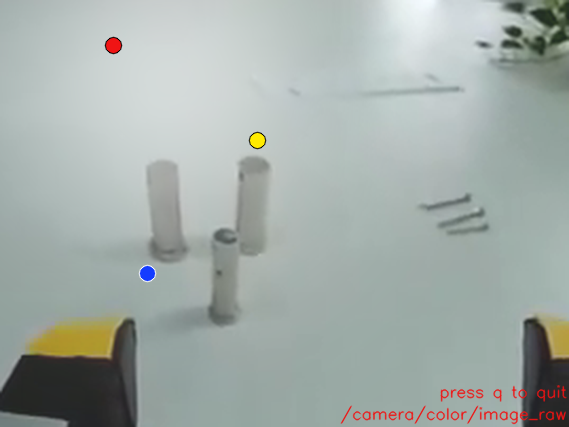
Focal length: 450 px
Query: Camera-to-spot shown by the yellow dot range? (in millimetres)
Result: Roughly 408 mm.
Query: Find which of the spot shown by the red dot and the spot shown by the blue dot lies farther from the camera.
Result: The spot shown by the red dot.
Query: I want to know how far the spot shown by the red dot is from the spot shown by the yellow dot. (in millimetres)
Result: Roughly 290 mm.
